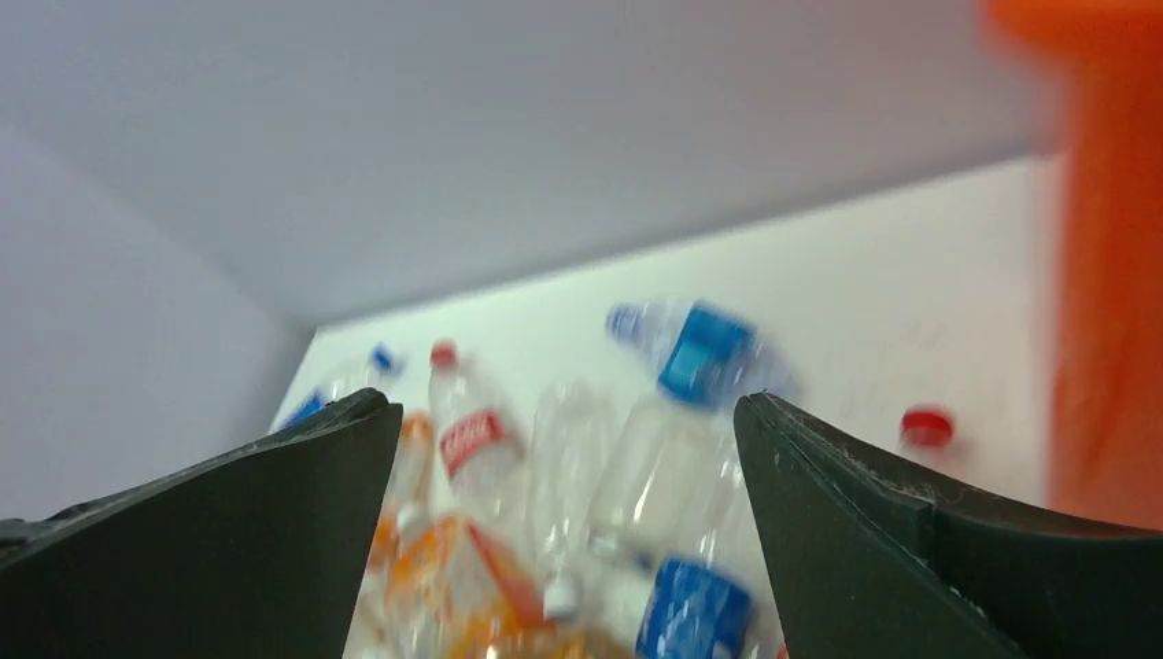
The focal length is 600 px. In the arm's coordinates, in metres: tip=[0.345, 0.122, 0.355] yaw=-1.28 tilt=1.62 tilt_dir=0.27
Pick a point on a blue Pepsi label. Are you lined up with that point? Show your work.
Blue Pepsi label: pixel (696, 618)
Where the gripper would land if lowered straight down: below the picture
Gap right in the picture ~ -0.062 m
Gap up in the picture ~ 0.034 m
Picture right, in the arm's axes = (cos(yaw), sin(yaw)) = (cos(-1.28), sin(-1.28)) = (0.287, -0.958)
Picture up, in the arm's axes = (-sin(yaw), cos(yaw)) = (0.958, 0.287)
Move = gap right * picture right + gap up * picture up = -0.062 * (0.287, -0.958) + 0.034 * (0.958, 0.287) = (0.015, 0.069) m
Goal = tip + move = (0.345, 0.122) + (0.015, 0.069) = (0.360, 0.191) m
Length of the move = sqrt(0.015**2 + 0.069**2) = 0.071 m
Lined up (within 0.02 m)? 0.071 >= 0.02, so no
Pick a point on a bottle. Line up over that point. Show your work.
Bottle: pixel (708, 356)
Where the gripper would land if lowered straight down: below the picture
Gap right in the picture ~ -0.026 m
Gap up in the picture ~ 0.257 m
Picture right, in the arm's axes = (cos(yaw), sin(yaw)) = (cos(-1.28), sin(-1.28)) = (0.287, -0.958)
Picture up, in the arm's axes = (-sin(yaw), cos(yaw)) = (0.958, 0.287)
Move = gap right * picture right + gap up * picture up = -0.026 * (0.287, -0.958) + 0.257 * (0.958, 0.287) = (0.239, 0.099) m
Goal = tip + move = (0.345, 0.122) + (0.239, 0.099) = (0.584, 0.221) m
Length of the move = sqrt(0.239**2 + 0.099**2) = 0.259 m
Lined up already (within 0.02 m)? 0.259 >= 0.02, so no
